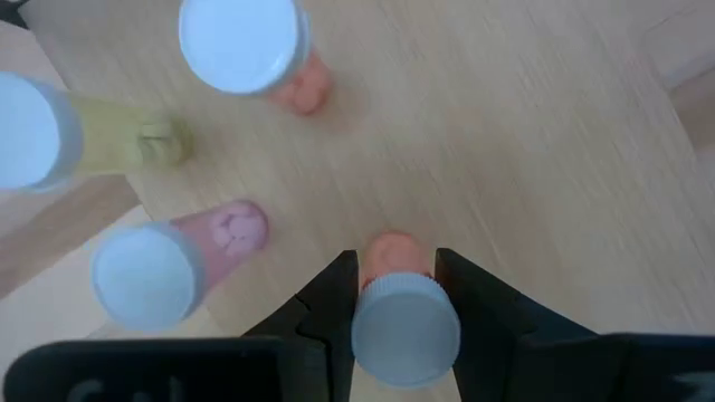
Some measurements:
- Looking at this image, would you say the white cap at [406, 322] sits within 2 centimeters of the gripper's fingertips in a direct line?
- no
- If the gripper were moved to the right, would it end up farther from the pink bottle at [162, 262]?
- yes
